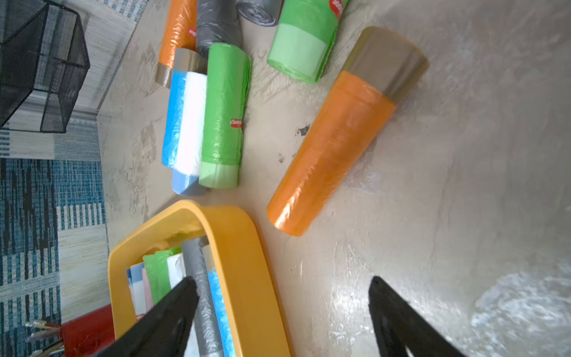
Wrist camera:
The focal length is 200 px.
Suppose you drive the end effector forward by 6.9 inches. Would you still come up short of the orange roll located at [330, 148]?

nope

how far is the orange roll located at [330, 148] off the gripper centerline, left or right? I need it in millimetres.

right by 33

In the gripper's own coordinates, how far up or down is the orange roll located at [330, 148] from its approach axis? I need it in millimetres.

up by 42

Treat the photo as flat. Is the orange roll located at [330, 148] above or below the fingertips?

above

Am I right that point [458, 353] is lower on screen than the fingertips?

yep

